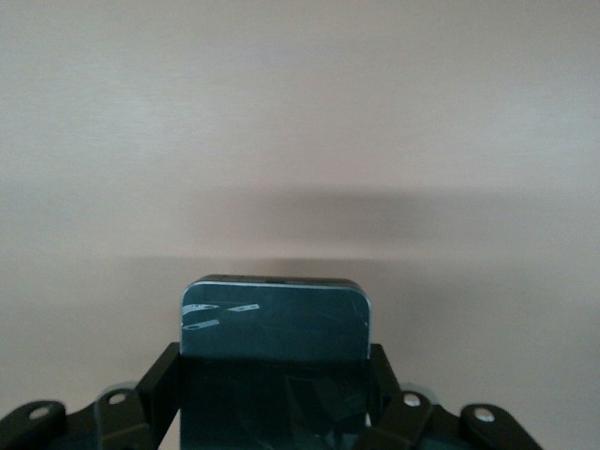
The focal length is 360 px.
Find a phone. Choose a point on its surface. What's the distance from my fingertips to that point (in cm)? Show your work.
Where the fingertips would meet: pixel (278, 358), depth ≈ 16.4 cm
Phone: pixel (276, 347), depth ≈ 13.9 cm
Ahead = object depth - fingertip depth = 13.9 - 16.4 = -2.5 cm
Right of the fingertips ≈ 0.1 cm
Down from the fingertips ≈ -1.3 cm
Distance = √(ahead² + right² + down²) = √((-2.5)² + 0.1² + (-1.3)²) = 2.8 cm
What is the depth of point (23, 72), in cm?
19.5
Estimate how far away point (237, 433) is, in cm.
13.9
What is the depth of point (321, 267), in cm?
22.4
